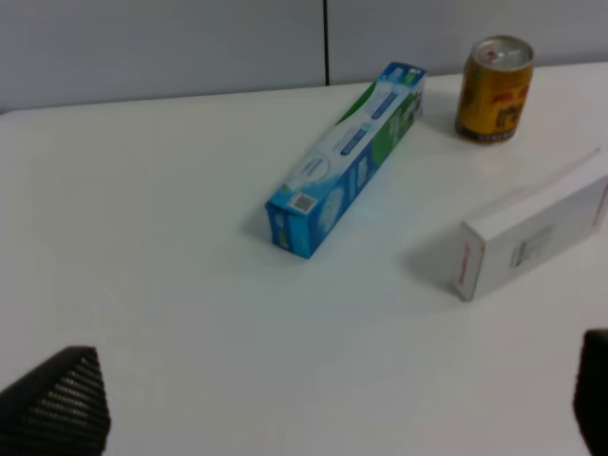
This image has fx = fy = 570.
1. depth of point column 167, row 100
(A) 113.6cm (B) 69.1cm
B
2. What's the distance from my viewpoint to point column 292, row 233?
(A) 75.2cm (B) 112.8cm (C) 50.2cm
C
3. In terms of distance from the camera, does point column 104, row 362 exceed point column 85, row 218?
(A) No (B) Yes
A
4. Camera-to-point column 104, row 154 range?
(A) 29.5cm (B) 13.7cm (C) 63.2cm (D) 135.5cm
C
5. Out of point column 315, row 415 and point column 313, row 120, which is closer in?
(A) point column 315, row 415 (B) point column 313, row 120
A
